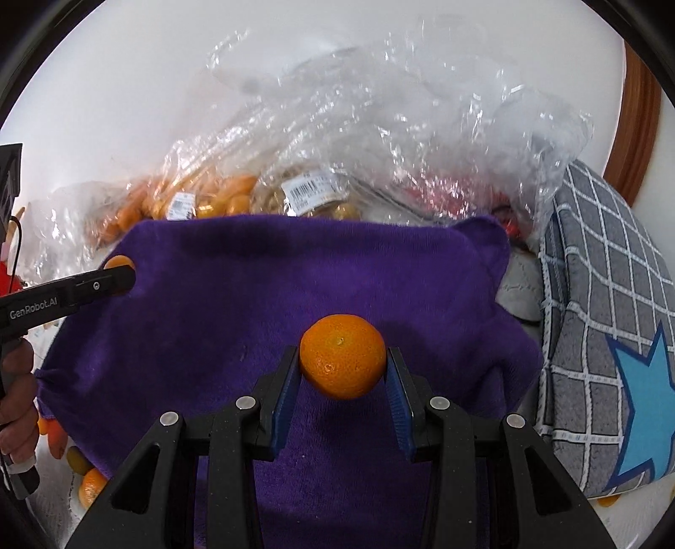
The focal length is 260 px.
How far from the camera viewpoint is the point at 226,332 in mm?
163

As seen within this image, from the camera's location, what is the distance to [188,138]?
254 millimetres

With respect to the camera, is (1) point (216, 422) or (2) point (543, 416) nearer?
(1) point (216, 422)

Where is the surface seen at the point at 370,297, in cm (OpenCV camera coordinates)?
(2.0, 0.8, 17.3)

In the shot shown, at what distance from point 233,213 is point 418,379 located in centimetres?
22.6

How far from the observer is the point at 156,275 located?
202 mm

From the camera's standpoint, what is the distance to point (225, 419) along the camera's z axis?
0.07m

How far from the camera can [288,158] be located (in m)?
0.23

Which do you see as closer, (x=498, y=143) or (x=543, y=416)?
(x=543, y=416)

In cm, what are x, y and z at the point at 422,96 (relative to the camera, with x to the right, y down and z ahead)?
(6.7, -15.6, 16.6)

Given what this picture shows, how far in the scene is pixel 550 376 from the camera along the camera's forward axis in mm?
110

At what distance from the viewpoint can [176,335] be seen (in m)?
0.16

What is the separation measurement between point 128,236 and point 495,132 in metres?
0.35

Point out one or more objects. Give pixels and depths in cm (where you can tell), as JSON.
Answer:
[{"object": "round tangerine", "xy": [343, 362], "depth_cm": 10.3}, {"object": "blue star", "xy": [612, 338]}]

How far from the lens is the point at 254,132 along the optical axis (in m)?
0.25

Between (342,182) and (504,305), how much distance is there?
6.38 inches

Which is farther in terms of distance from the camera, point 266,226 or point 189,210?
point 189,210

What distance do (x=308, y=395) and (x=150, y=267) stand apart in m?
0.20
